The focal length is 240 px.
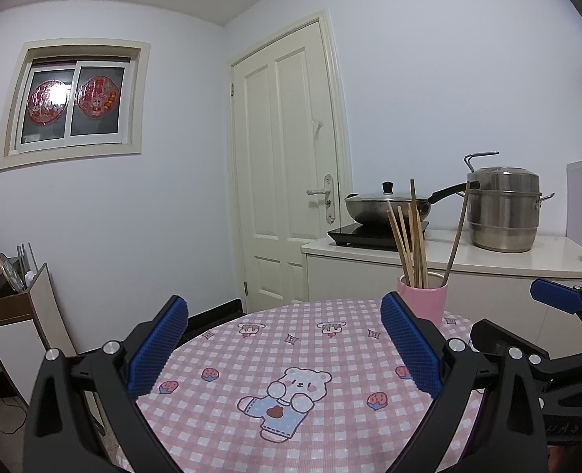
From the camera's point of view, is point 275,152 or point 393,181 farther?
point 275,152

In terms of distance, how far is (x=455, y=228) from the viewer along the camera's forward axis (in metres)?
0.867

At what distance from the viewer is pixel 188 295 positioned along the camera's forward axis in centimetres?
158.2

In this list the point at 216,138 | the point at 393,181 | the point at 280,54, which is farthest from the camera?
the point at 216,138

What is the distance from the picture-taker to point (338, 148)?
3.758 ft

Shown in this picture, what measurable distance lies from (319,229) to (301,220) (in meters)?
0.134

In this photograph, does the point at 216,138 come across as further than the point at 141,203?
Yes

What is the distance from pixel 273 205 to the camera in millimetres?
1514

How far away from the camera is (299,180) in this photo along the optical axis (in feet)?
4.425

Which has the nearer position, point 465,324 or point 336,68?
point 465,324

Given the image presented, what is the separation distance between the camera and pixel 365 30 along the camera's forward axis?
0.884 meters

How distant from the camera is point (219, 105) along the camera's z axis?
1.623 metres

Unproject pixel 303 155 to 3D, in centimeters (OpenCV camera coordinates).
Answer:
(7.2, -44.3, 129.5)

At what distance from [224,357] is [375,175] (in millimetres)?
993

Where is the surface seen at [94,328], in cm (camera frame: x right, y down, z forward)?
(-120.5, 58.6, 106.2)

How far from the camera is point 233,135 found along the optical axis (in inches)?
64.79

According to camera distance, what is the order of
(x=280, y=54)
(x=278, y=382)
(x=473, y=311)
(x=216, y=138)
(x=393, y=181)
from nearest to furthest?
1. (x=278, y=382)
2. (x=473, y=311)
3. (x=393, y=181)
4. (x=280, y=54)
5. (x=216, y=138)

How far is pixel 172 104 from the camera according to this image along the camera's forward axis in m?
1.350

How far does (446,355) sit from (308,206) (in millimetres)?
1292

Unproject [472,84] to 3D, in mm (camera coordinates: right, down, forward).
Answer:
(776, -630, 660)

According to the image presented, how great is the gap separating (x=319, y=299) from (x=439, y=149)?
30.68 inches

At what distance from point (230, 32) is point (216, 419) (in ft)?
7.753

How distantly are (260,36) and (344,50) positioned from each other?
75.6 cm
